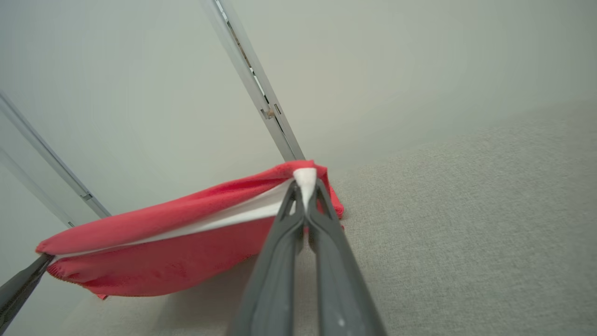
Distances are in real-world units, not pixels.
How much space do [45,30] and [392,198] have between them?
1154mm

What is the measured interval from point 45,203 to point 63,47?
21.56 inches

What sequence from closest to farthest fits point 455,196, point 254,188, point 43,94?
point 254,188 → point 455,196 → point 43,94

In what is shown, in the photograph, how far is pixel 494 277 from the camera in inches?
7.38

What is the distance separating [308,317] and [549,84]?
32.87 inches

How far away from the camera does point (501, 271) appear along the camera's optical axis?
0.618ft

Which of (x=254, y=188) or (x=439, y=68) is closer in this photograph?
(x=254, y=188)

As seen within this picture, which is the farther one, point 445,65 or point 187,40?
point 187,40

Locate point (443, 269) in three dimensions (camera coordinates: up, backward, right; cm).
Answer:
(-9.5, -21.1, 13.6)

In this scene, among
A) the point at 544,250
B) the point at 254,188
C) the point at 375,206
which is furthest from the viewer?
the point at 375,206

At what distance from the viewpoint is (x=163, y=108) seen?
2.606ft

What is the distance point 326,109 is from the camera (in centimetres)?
71.0

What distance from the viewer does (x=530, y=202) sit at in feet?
0.75

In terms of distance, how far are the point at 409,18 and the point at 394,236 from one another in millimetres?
570

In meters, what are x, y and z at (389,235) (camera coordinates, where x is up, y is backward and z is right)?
(-0.080, -0.267, 0.107)

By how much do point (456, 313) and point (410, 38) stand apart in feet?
2.06

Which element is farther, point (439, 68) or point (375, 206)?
point (439, 68)

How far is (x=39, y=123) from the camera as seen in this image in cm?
91.0

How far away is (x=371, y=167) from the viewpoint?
1.372 feet

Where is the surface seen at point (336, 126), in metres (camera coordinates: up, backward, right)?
(0.127, -0.730, 0.123)

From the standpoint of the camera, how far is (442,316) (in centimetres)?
18.1

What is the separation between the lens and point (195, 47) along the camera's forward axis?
67.9cm

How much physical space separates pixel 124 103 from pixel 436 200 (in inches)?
38.86
